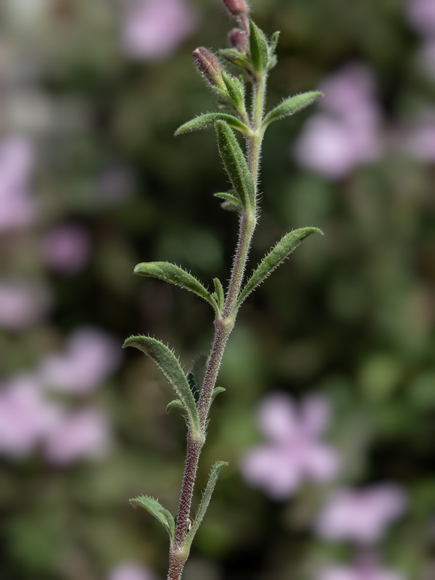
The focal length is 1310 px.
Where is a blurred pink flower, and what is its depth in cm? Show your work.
Pixel: (341, 125)
Endpoints: (324, 174), (365, 67)
Apparent size = √((365 - 324)² + (174 - 67)²) = 115 px
Real size ≈ 1.9 cm
Distance = focal length · real size / apparent size = 1310 · 1.9 / 115 = 21.6 cm
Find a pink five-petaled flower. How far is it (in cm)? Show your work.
Pixel: (291, 446)
Endpoints: (272, 497), (309, 396)
Apparent size = √((309 - 272)² + (497 - 396)²) = 108 px
Real size ≈ 1.6 cm
Distance = focal length · real size / apparent size = 1310 · 1.6 / 108 = 19.4 cm
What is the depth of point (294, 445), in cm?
20.0
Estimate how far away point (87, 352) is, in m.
0.207
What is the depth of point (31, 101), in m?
0.224
